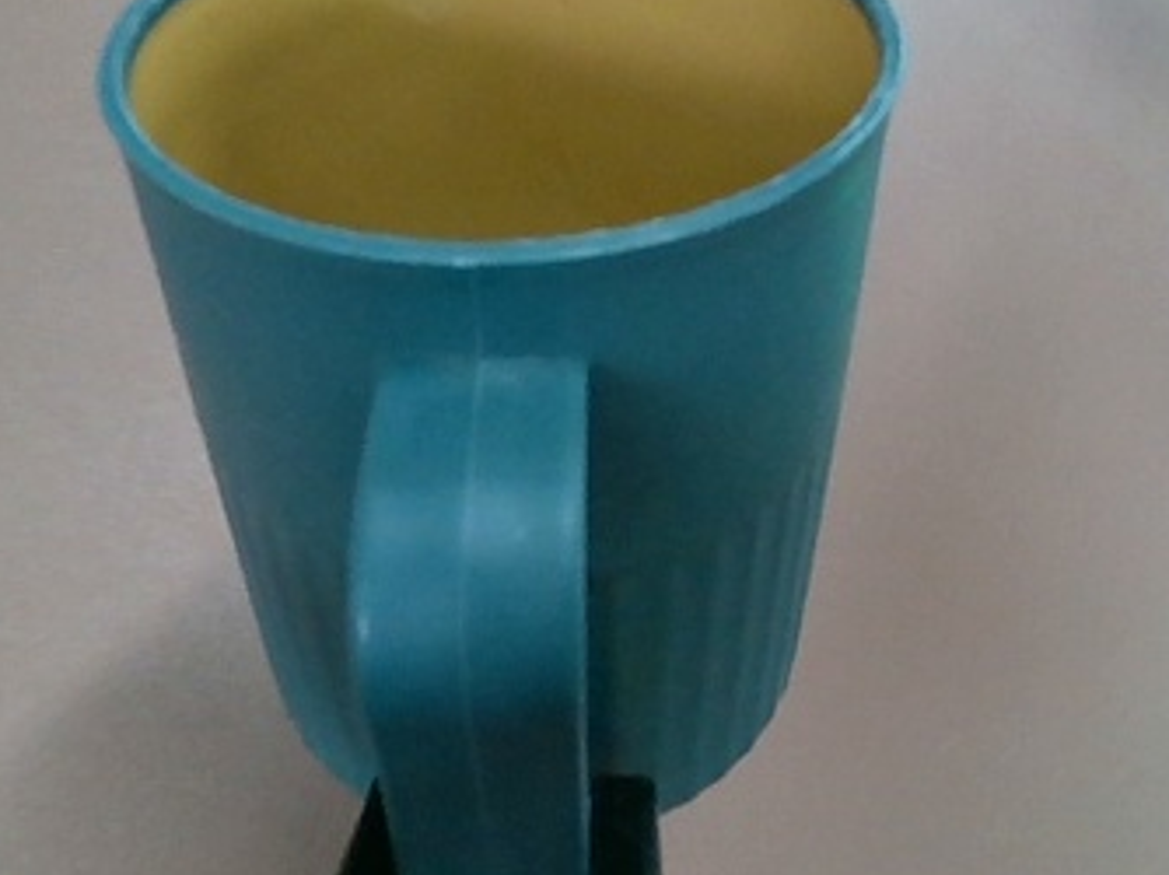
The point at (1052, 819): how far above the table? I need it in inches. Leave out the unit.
0.0
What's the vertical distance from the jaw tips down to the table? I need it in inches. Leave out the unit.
3.0
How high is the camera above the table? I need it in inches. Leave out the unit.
8.5
